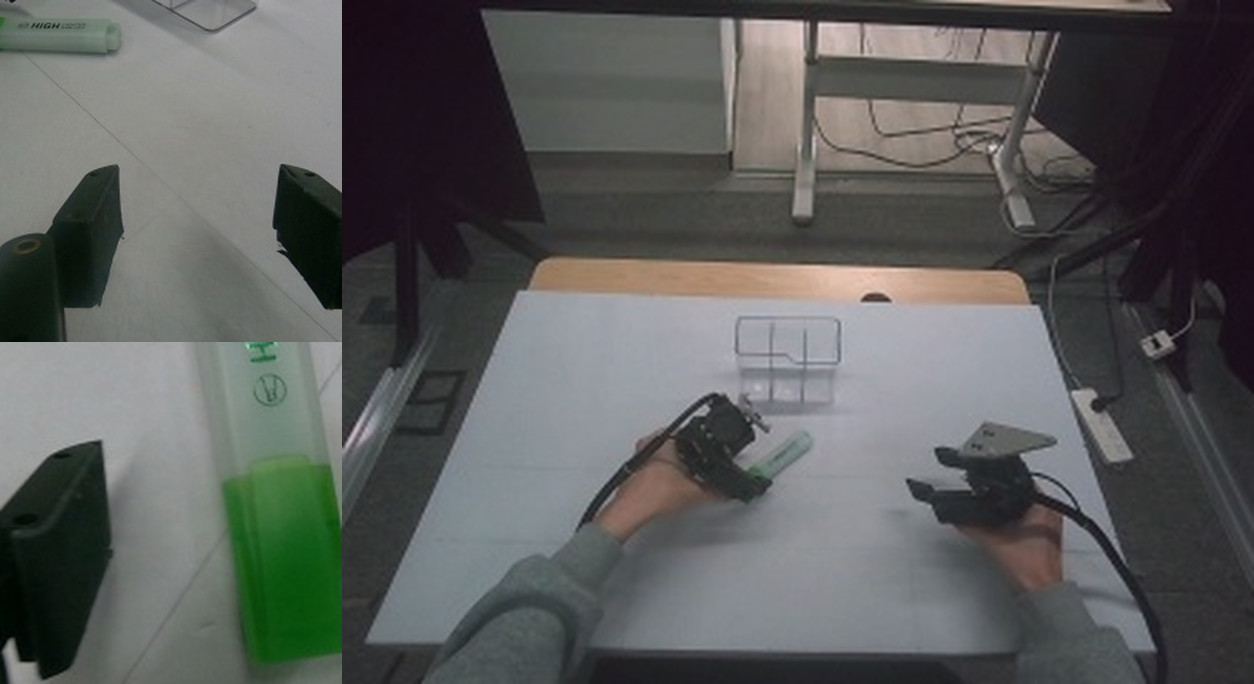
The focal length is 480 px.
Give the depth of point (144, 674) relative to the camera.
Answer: about 10.8 cm
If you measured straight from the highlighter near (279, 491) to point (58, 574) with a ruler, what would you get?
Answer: about 4.7 cm
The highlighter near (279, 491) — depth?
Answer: about 9.7 cm
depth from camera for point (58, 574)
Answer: about 7.8 cm
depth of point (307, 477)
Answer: about 9.7 cm
